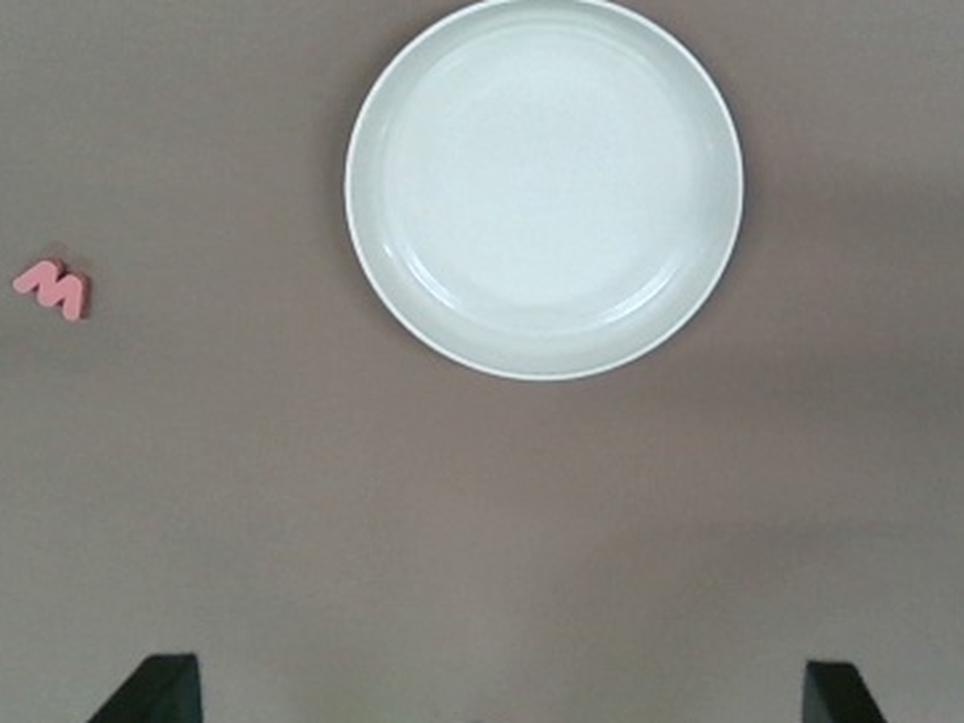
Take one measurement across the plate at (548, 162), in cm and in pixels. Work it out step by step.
True size ≈ 19.7 cm
Edge pixels: (347, 186), (740, 186)
Size in pixels = 740 − 347 = 393 px
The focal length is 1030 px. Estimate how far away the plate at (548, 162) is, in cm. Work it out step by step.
Depth = focal length × true size / size in pixels = 1030 × 19.7 / 393 = 51.6 cm
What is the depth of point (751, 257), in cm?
55.2
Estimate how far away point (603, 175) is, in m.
0.528
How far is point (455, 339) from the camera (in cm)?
54.6
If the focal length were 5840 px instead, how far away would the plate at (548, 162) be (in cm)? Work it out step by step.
Depth = focal length × true size / size in pixels = 5840 × 19.7 / 393 = 292.7 cm
